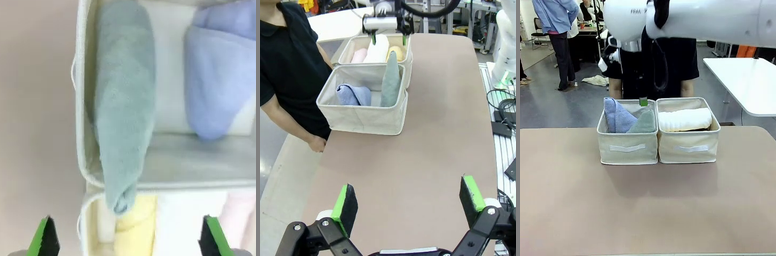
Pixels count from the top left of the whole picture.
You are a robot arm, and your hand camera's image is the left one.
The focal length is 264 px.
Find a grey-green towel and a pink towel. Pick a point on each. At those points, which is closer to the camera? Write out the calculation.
Grey-green towel: pixel (123, 111), depth: about 23.9 cm
Pink towel: pixel (238, 212), depth: about 39.1 cm
Depths: 23.9 < 39.1
Answer: grey-green towel
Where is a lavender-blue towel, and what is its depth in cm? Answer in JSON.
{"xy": [231, 59], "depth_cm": 23.7}
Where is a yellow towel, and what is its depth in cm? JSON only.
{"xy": [134, 237], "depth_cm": 39.5}
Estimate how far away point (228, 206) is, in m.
0.39
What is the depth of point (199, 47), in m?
0.29
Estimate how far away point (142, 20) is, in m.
0.29
